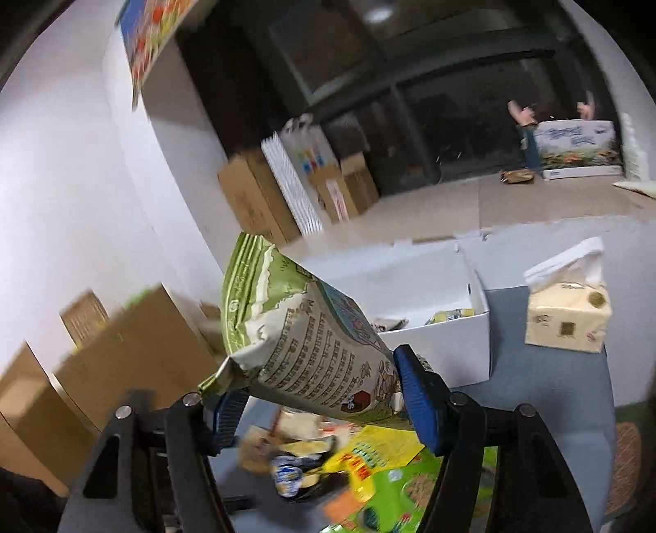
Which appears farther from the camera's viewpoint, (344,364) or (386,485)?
(386,485)

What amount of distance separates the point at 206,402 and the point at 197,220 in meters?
0.977

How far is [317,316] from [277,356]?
0.067 feet

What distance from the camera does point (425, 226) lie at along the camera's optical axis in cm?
50.4

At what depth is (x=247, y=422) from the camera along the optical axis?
386mm

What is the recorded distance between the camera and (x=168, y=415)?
0.062m

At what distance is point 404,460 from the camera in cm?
20.3

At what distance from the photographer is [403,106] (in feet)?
2.383

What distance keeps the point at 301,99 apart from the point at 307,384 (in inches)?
57.94

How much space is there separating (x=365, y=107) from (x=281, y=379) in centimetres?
106.6

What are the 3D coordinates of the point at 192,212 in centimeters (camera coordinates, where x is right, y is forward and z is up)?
(-51.3, 87.0, 27.9)

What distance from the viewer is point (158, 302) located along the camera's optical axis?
77.2cm

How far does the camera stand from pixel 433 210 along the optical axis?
0.572 m

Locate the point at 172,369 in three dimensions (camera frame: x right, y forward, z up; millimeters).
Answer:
(-562, 782, -319)

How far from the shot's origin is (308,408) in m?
0.091

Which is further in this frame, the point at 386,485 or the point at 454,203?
the point at 454,203

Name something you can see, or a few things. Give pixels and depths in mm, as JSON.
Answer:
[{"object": "green-and-white snack bag", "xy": [303, 328], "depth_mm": 83}]

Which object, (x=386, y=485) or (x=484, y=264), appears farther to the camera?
(x=484, y=264)
